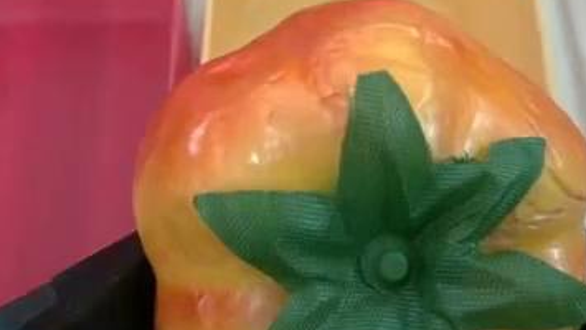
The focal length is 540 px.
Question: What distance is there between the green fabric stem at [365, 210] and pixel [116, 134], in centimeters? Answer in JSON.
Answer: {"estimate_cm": 22.0}

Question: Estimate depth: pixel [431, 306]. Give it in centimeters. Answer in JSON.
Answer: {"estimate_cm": 7.1}

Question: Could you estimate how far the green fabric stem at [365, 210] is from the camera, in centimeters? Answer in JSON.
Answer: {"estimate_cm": 7.0}

